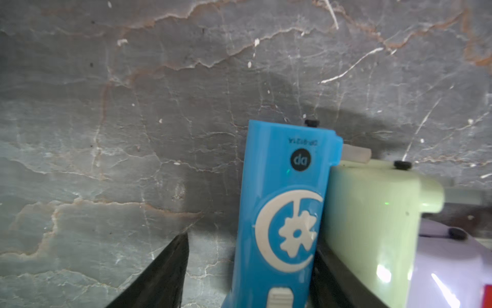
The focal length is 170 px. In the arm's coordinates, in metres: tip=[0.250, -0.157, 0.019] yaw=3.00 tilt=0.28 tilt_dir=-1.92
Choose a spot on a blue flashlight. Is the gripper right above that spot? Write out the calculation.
Blue flashlight: pixel (282, 213)
Spot straight below the gripper: (245, 234)
Error right in the image ≈ 0.011 m
Error up in the image ≈ 0.034 m
Image right, in the arm's axes = (cos(yaw), sin(yaw)) = (cos(3.00), sin(3.00)) = (-0.990, 0.141)
Image up, in the arm's axes = (-sin(yaw), cos(yaw)) = (-0.141, -0.990)
Move = error right · image right + error up · image up = 0.011 · (-0.990, 0.141) + 0.034 · (-0.141, -0.990) = (-0.016, -0.032) m
Target = tip + move = (0.250, -0.157) + (-0.016, -0.032) = (0.234, -0.189) m
Distance to move = √((-0.016)² + (-0.032)²) = 0.036 m
Lined up (within 0.02 m)? 0.036 ≥ 0.02, so no
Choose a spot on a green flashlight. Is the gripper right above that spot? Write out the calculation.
Green flashlight: pixel (372, 213)
Spot straight below the gripper: (245, 234)
Error right in the image ≈ 0.047 m
Error up in the image ≈ 0.031 m
Image right, in the arm's axes = (cos(yaw), sin(yaw)) = (cos(3.00), sin(3.00)) = (-0.990, 0.141)
Image up, in the arm's axes = (-sin(yaw), cos(yaw)) = (-0.141, -0.990)
Move = error right · image right + error up · image up = 0.047 · (-0.990, 0.141) + 0.031 · (-0.141, -0.990) = (-0.051, -0.024) m
Target = tip + move = (0.250, -0.157) + (-0.051, -0.024) = (0.199, -0.181) m
Distance to move = √((-0.051)² + (-0.024)²) = 0.056 m
Lined up (within 0.02 m)? 0.056 ≥ 0.02, so no
